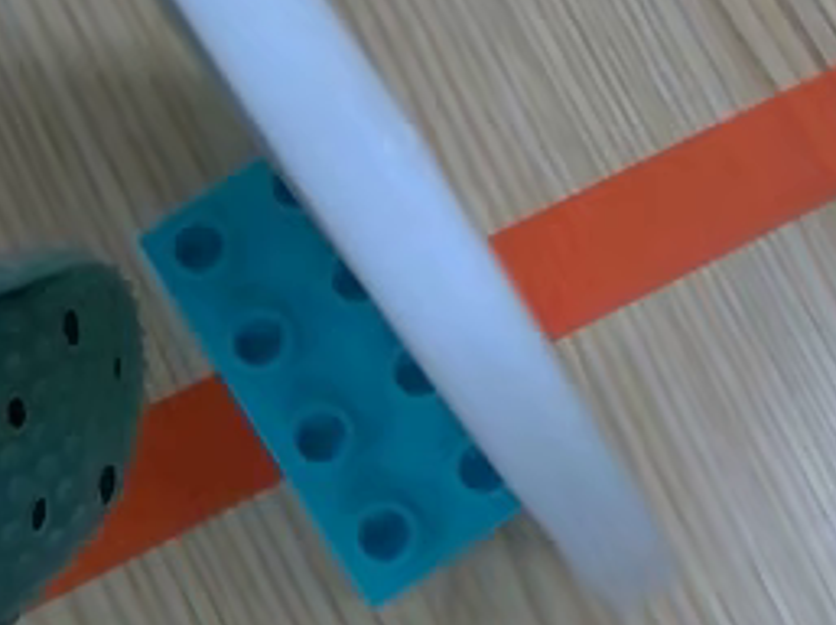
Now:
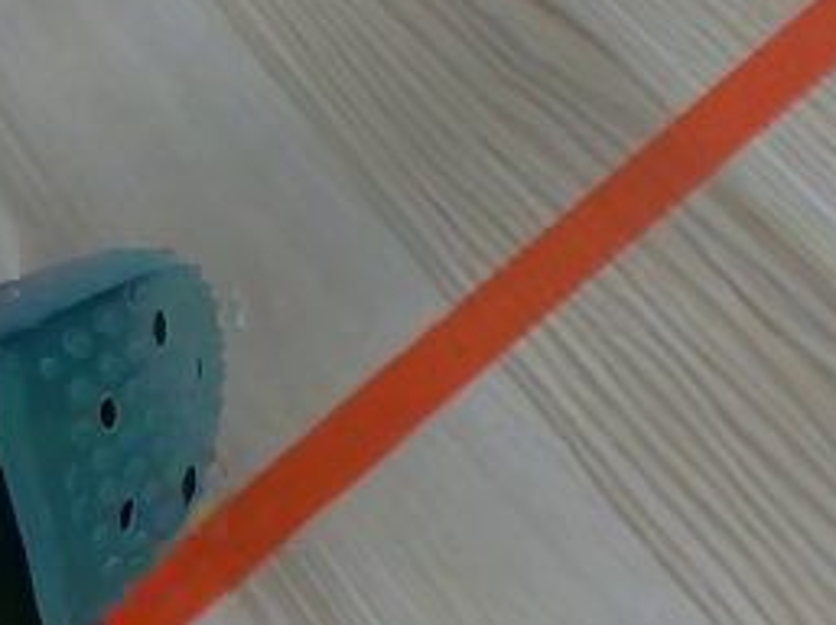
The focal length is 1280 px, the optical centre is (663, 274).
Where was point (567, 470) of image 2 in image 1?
out of view
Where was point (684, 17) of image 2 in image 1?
out of view
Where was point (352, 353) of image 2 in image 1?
out of view
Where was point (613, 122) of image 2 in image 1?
out of view
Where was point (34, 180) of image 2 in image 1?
out of view
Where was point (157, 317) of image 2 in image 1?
on the gripper
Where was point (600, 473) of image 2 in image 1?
out of view
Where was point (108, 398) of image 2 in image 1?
on the gripper
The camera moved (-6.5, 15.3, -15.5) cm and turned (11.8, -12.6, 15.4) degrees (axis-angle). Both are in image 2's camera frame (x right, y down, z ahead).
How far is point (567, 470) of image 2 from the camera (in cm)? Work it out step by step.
In image 1: out of view, so can't triangulate
Depth ≈ 32.0 cm
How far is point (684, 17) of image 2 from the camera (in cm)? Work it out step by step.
In image 1: out of view, so can't triangulate
Depth ≈ 36.1 cm
